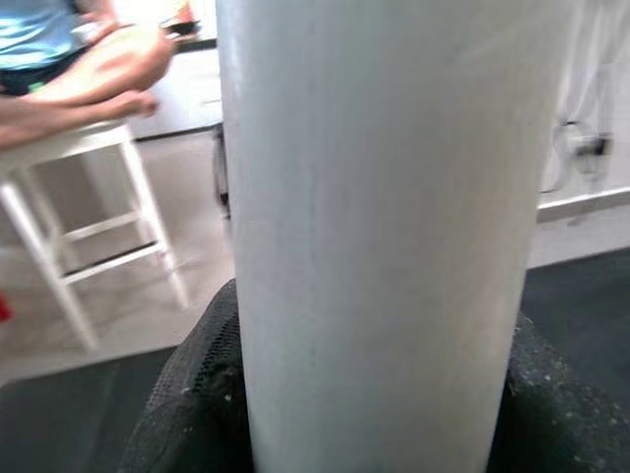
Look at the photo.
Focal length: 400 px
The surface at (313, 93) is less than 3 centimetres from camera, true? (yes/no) no
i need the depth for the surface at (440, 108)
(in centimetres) It's about 4.2 centimetres away.
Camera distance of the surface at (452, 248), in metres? The camera is 0.048 metres from the surface at (452, 248).
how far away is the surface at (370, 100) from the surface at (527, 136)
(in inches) ~0.8 inches
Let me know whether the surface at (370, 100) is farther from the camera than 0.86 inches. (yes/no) yes
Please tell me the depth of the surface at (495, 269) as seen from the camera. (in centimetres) Approximately 5.2 centimetres.
